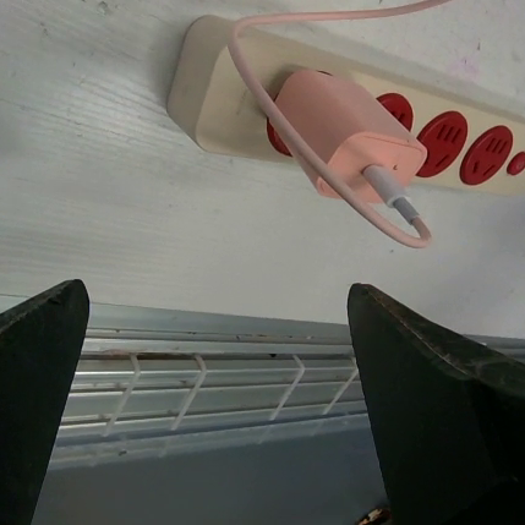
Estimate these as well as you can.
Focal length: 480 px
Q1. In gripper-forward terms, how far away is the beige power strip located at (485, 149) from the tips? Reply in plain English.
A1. 13 centimeters forward.

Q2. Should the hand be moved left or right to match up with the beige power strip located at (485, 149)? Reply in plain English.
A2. Hmm, right.

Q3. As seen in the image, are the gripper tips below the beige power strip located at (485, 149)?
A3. Yes.

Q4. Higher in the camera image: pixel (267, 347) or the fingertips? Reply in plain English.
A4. In the camera image, the fingertips appear higher than pixel (267, 347).

